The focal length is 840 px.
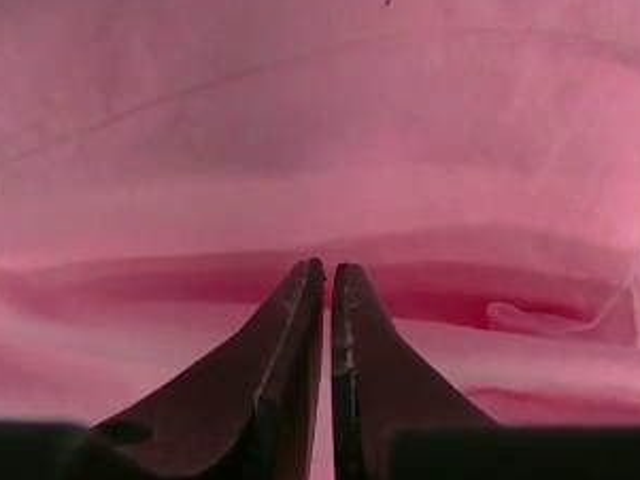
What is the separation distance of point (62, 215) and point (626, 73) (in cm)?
11.6

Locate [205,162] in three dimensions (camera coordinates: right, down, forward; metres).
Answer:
(-0.023, -0.016, 0.169)

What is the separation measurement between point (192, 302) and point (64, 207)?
0.04 m

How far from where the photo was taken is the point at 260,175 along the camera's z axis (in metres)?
0.17

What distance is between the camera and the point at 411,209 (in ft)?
0.58

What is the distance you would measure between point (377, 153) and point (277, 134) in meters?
0.02

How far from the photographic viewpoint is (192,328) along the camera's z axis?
0.19m

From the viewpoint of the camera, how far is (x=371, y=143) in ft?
0.55

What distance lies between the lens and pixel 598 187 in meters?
0.17

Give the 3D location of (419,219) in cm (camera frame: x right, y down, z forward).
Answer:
(2.2, -0.4, 17.8)

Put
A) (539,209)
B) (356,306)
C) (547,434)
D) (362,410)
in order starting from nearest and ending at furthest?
(547,434) < (362,410) < (356,306) < (539,209)

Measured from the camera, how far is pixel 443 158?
0.558 feet

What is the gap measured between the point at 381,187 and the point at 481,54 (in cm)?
3.5

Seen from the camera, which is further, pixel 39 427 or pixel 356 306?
pixel 356 306

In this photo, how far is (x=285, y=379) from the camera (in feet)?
0.31

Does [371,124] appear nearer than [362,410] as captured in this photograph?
No

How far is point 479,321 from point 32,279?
100 mm

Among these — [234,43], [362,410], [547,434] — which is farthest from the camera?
[234,43]

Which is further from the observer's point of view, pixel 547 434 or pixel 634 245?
pixel 634 245

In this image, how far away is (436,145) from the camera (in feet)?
0.55

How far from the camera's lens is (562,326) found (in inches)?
7.56

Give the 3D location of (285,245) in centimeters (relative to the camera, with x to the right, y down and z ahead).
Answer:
(-0.7, 0.1, 18.1)
